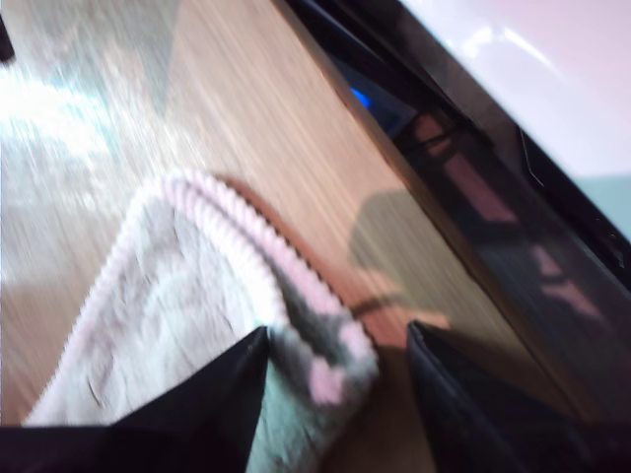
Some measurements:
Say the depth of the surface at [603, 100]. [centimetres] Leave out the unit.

10.5

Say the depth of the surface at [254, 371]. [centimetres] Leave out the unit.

11.5

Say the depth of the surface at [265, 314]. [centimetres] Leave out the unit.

14.7

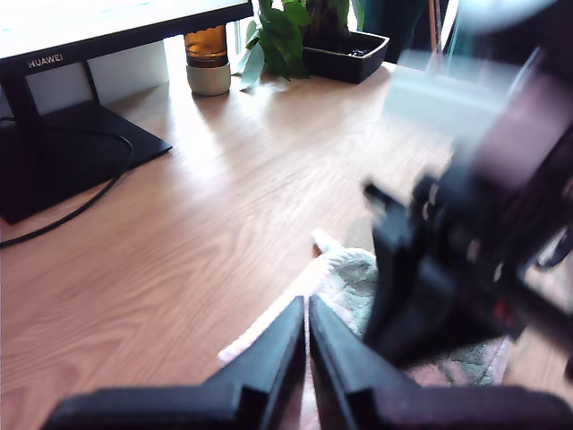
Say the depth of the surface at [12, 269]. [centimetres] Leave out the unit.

32.1

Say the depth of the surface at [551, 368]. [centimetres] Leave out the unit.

27.0

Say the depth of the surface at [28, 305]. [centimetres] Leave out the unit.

29.4

